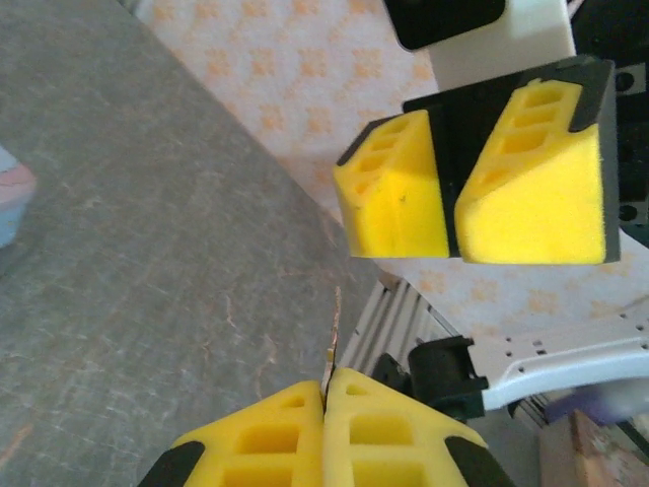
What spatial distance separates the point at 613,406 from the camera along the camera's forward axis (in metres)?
0.717

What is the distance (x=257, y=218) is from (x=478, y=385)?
36.0cm

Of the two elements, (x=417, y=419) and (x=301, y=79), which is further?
(x=301, y=79)

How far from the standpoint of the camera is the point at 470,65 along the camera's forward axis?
0.152 meters

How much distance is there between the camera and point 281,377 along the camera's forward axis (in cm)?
44.0

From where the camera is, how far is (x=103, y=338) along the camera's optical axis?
34.3cm

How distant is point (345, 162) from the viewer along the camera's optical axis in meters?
0.139

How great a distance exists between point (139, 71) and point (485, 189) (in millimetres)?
662

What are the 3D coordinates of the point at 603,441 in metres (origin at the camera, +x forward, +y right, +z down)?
(0.669, 0.481, 0.334)

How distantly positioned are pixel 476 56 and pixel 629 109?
0.056 m

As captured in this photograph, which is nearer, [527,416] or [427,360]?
[427,360]

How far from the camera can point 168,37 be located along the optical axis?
0.747 meters

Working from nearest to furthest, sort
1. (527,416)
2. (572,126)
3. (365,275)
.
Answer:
(572,126) → (365,275) → (527,416)

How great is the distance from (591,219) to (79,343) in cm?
36.3

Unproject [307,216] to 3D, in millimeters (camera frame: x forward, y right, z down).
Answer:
(678, -20, -47)

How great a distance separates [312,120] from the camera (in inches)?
27.90

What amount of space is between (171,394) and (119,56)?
20.43 inches

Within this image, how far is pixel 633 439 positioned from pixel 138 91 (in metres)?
1.401

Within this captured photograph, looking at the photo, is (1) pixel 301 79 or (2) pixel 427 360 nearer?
(2) pixel 427 360

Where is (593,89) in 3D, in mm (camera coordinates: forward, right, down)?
(104, 72, -41)

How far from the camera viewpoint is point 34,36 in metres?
0.513

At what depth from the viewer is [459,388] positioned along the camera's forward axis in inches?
15.46

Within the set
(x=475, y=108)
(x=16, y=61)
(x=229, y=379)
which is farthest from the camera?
(x=16, y=61)
